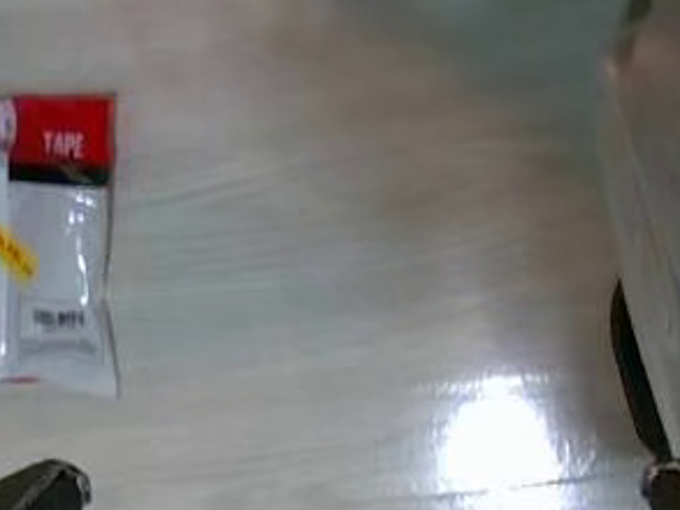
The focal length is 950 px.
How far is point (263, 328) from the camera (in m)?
0.517
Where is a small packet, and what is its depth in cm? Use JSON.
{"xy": [17, 168], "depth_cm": 50.6}
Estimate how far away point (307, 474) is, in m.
0.534
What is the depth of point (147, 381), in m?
0.533
